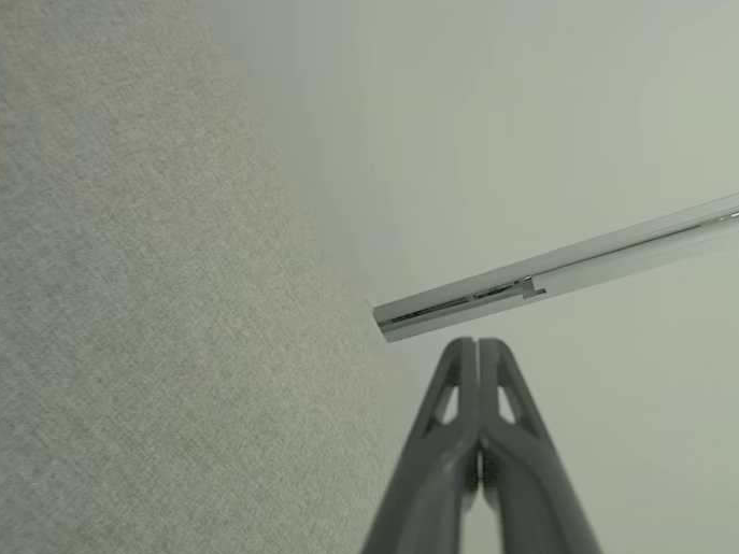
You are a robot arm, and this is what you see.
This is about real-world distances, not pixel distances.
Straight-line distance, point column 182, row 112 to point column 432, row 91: 17.4 inches.
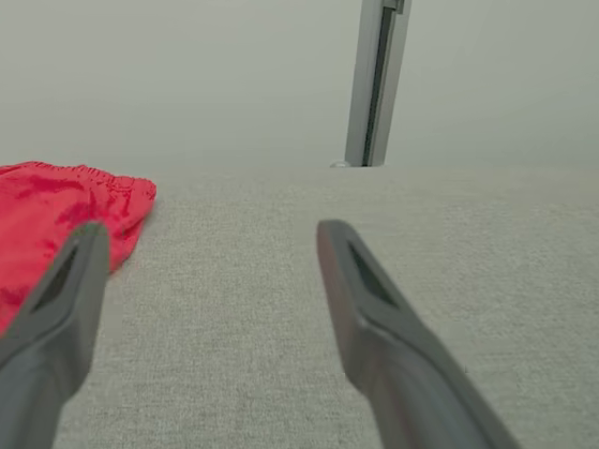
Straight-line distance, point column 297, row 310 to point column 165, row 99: 22.0 inches.
